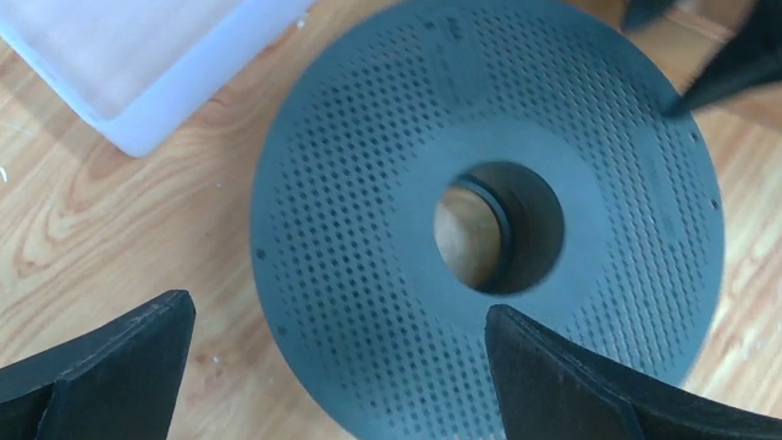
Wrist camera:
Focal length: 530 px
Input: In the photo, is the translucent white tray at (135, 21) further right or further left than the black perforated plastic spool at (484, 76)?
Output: Left.
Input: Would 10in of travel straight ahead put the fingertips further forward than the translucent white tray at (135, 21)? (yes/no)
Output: Yes.
